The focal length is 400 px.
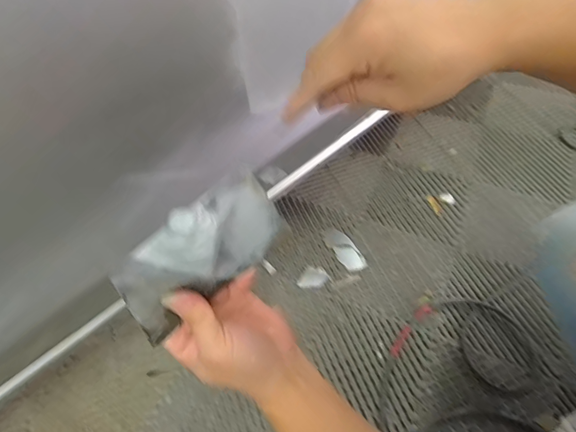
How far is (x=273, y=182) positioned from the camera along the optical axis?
0.938 meters

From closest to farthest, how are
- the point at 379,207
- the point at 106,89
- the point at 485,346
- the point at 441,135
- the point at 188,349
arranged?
the point at 188,349 → the point at 106,89 → the point at 485,346 → the point at 379,207 → the point at 441,135

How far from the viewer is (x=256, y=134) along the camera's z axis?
0.458 metres

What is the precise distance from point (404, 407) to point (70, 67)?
695 mm

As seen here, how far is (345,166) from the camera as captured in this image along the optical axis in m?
1.030

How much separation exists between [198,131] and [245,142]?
54 millimetres

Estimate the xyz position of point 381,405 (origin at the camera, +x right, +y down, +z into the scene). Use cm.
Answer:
(15.8, 32.3, 69.8)

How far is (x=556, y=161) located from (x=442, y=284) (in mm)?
450

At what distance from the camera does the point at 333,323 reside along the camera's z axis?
78.8cm

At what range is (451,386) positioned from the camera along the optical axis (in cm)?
70.9

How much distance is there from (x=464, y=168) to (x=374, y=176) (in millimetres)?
210

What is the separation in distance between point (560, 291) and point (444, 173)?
0.530 metres

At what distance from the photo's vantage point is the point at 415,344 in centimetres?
75.6

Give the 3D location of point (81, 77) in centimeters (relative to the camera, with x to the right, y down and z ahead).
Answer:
(-20.7, -13.9, 39.4)

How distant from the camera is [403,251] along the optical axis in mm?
875

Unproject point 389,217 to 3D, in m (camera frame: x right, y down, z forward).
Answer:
(0.227, 0.004, 0.930)

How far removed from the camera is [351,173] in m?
1.020

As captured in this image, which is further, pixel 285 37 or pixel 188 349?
pixel 285 37

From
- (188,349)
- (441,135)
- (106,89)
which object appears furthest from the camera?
(441,135)

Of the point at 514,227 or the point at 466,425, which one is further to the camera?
the point at 514,227

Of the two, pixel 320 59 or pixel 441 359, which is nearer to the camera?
pixel 320 59

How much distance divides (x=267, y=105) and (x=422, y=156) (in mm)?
694

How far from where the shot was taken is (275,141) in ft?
1.517
